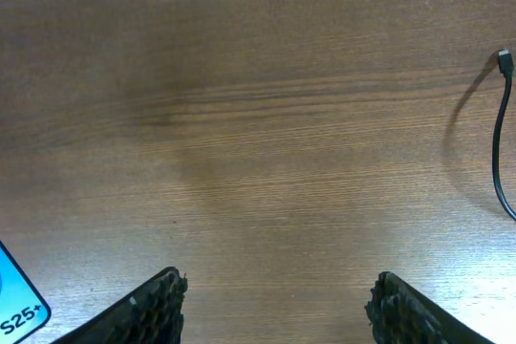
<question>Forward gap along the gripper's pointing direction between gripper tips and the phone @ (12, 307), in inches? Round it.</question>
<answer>Roughly 3 inches.</answer>
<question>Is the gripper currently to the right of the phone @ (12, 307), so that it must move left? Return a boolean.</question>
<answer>True</answer>
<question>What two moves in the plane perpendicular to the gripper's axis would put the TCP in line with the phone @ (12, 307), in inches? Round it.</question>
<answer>Left by 8 inches; down by 4 inches.</answer>
